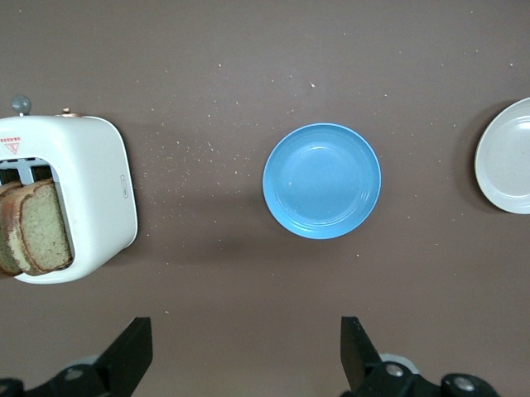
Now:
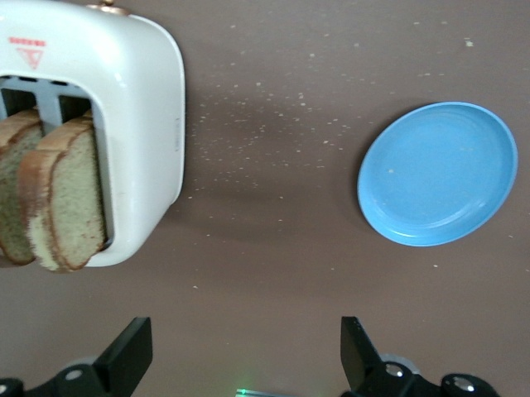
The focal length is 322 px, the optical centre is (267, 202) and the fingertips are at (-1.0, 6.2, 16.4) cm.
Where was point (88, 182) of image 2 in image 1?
[52, 216]
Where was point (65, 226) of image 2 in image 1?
[34, 240]
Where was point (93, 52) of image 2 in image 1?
[47, 137]
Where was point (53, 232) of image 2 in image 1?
[24, 241]
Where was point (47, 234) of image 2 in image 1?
[20, 242]
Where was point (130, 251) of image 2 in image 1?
[91, 266]
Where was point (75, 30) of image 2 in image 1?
[35, 127]
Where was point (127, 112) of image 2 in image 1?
[71, 168]
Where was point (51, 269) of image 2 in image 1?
[27, 269]
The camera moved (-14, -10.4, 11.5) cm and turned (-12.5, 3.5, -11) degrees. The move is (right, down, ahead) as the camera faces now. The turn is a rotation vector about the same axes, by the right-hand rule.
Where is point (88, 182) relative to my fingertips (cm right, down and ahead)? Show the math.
Match in image 1: (52, 216)
Lens distortion: small
Corrected for the turn = (52, 216) rotated by (12.5, -3.5, 11) degrees = (24, 98)
Parallax in y = 98 − 182 = -84 px
Pixels from centre = 98 − 202 = -104 px
Depth = (focal length × move down − pixels from centre × move ahead) ÷ parallax = (322 × (-10.4) − (-104) × 11.5) ÷ (-84) = (-3348.8 − (-1196)) ÷ (-84) = -2152.8 ÷ (-84) = 25.6 cm
Right of the camera ≈ -14.4 cm
Down from the camera ≈ -1.6 cm
Offset = (right, down, depth) − fingertips = (-14.4, -1.6, 25.6) − (-1.0, 6.2, 16.4) = (-13.4, -7.8, 9.2) cm
Between the fingers? no
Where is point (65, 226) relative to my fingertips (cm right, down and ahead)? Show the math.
Match in image 1: (34, 240)
Lens distortion: small
Corrected for the turn = (34, 240) rotated by (12.5, -3.5, 11) degrees = (3, 120)
Parallax in y = 120 − 226 = -106 px
Pixels from centre = 120 − 202 = -82 px
Depth = (focal length × move down − pixels from centre × move ahead) ÷ parallax = (322 × (-10.4) − (-82) × 11.5) ÷ (-106) = (-3348.8 − (-943)) ÷ (-106) = -2405.8 ÷ (-106) = 22.7 cm
Right of the camera ≈ -14.4 cm
Down from the camera ≈ 1.7 cm
Offset = (right, down, depth) − fingertips = (-14.4, 1.7, 22.7) − (-1.0, 6.2, 16.4) = (-13.4, -4.5, 6.3) cm
Between the fingers? no
